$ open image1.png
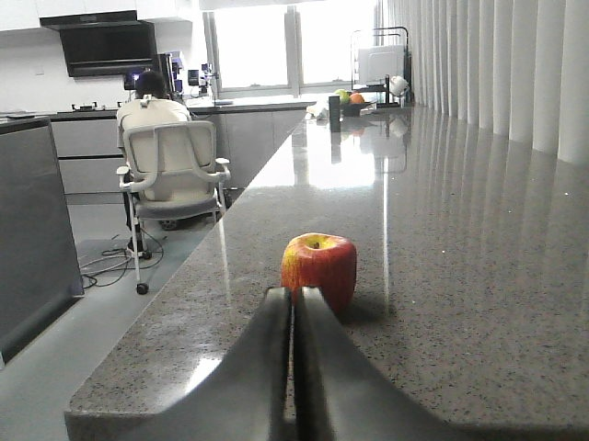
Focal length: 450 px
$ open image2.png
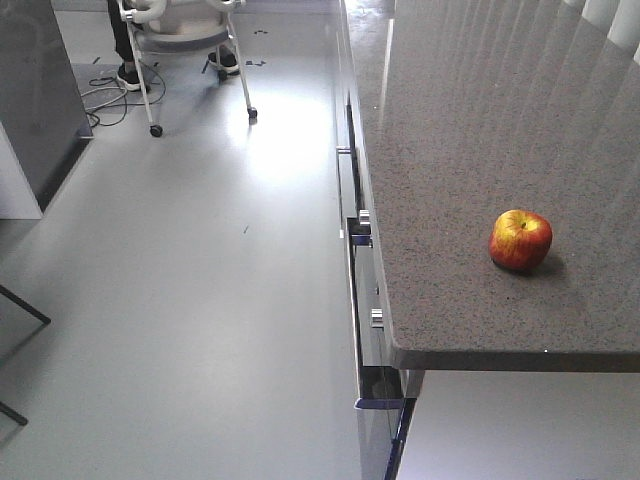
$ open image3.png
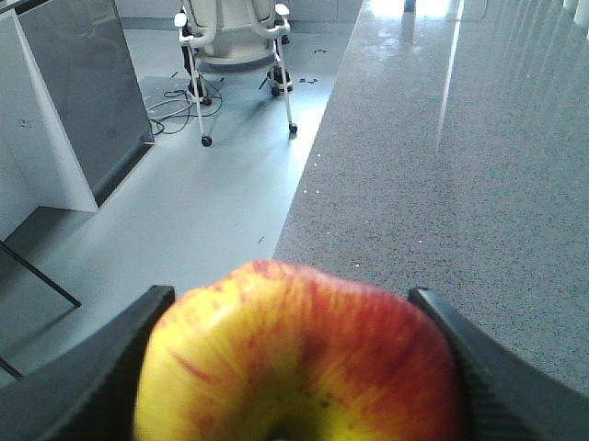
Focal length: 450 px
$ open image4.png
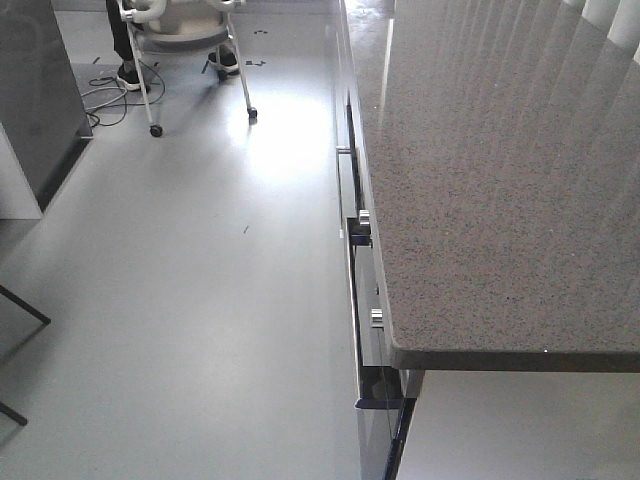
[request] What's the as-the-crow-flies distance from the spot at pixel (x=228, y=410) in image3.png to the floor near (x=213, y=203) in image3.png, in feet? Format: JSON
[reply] {"value_ft": 7.0}
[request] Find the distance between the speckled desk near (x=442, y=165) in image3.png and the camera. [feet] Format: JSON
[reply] {"value_ft": 2.8}
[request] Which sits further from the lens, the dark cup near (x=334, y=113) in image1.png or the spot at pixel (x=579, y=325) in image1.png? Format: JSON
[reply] {"value": "dark cup near (x=334, y=113) in image1.png"}
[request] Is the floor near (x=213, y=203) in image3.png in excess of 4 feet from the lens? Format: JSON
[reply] {"value": true}
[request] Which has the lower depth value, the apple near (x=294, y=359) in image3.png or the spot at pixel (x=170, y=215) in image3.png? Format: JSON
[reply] {"value": "apple near (x=294, y=359) in image3.png"}
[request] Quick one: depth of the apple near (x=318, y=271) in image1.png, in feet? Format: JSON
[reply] {"value_ft": 1.2}
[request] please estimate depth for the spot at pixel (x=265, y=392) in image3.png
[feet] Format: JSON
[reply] {"value_ft": 0.3}
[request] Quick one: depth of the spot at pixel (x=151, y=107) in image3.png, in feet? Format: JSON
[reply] {"value_ft": 9.9}
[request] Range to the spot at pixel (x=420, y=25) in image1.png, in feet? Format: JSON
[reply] {"value_ft": 8.2}
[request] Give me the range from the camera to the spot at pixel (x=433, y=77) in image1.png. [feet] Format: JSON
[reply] {"value_ft": 7.5}
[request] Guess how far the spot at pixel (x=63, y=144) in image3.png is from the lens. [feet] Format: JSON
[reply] {"value_ft": 6.4}
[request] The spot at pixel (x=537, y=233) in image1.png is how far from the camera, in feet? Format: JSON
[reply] {"value_ft": 1.8}
